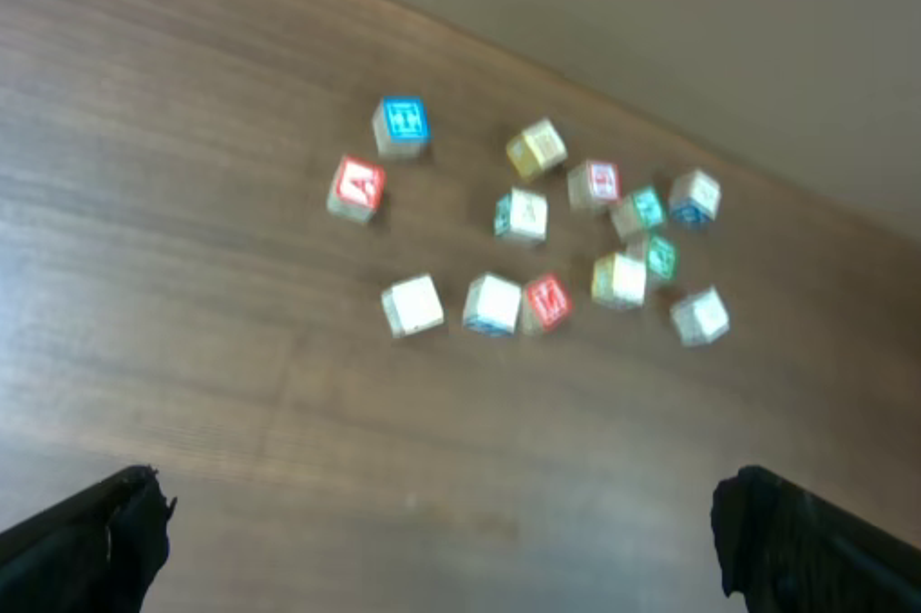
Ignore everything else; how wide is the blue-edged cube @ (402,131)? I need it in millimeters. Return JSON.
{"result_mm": 41}
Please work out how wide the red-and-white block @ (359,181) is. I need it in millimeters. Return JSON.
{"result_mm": 32}
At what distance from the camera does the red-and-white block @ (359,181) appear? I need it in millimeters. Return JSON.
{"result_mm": 398}
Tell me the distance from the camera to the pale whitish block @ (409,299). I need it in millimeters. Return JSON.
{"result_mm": 395}
